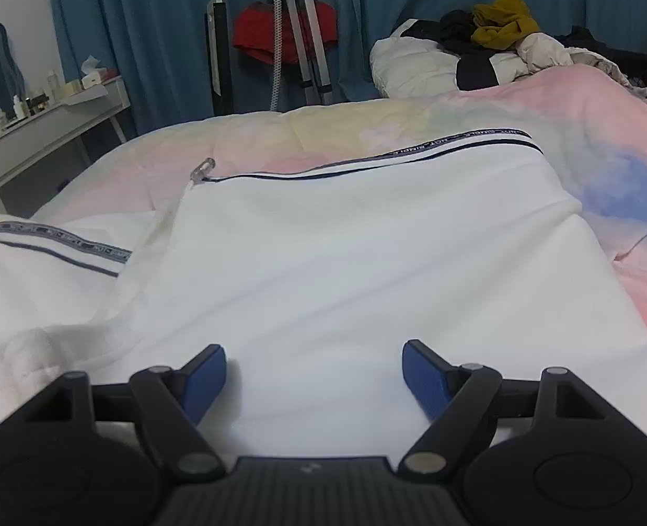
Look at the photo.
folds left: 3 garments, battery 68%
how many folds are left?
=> There are 3 garments left to fold.
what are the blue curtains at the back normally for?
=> They're normally used to block light and give privacy.
Could you estimate how far the bed located at (646, 207) is from the camera?
=> Looks like 0.25 m.
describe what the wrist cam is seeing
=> A black gripper with blue pads is over white fabric with navy striped trim on a pastel-covered bed, with blue curtains, a white desk and a pile of clothes behind.
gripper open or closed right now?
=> Open
